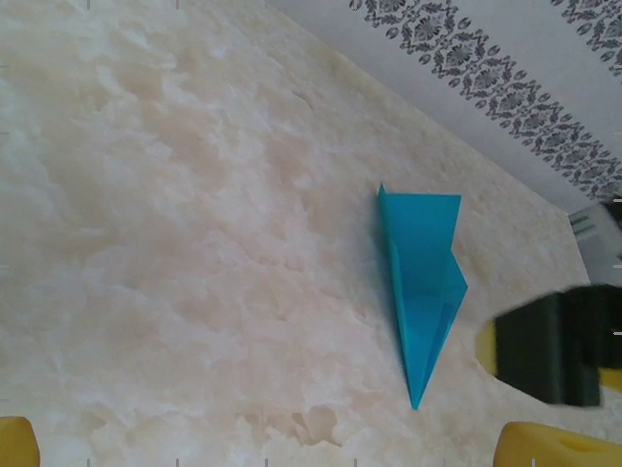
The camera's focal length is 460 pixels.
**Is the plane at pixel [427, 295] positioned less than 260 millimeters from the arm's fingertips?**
No.

